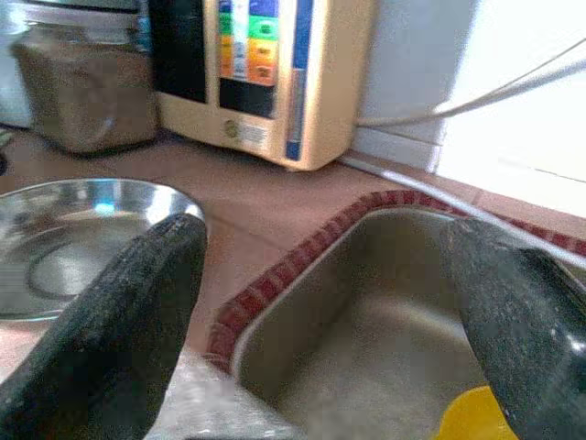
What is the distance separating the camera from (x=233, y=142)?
1.301ft

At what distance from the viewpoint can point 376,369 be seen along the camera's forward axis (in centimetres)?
37.2

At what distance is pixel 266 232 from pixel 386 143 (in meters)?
0.248

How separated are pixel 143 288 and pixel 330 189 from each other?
32.9 cm

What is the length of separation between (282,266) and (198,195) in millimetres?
124

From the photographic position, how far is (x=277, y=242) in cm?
29.5

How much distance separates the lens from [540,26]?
0.359 metres

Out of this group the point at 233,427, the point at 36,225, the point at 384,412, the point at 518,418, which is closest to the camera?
the point at 518,418

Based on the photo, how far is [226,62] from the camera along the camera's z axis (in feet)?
1.200

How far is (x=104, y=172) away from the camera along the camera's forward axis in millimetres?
371

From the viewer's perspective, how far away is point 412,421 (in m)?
0.331

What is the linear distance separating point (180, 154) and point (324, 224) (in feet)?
0.666

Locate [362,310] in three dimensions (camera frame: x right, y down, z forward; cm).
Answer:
(7.9, 10.6, 41.1)

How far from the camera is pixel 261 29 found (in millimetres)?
336

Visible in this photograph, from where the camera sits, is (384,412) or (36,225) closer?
(36,225)

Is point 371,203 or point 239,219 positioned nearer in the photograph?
point 239,219

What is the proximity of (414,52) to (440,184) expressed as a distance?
0.519 feet

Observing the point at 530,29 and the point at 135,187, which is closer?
the point at 135,187

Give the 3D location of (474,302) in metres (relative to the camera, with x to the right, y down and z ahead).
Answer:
(0.041, 0.019, 0.082)

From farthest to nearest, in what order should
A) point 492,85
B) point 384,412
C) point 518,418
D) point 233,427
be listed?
1. point 492,85
2. point 384,412
3. point 233,427
4. point 518,418

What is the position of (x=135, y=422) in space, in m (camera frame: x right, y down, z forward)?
(-0.028, 0.037, 0.065)

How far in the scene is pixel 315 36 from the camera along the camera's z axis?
1.036 feet

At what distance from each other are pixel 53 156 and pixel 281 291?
0.308 meters
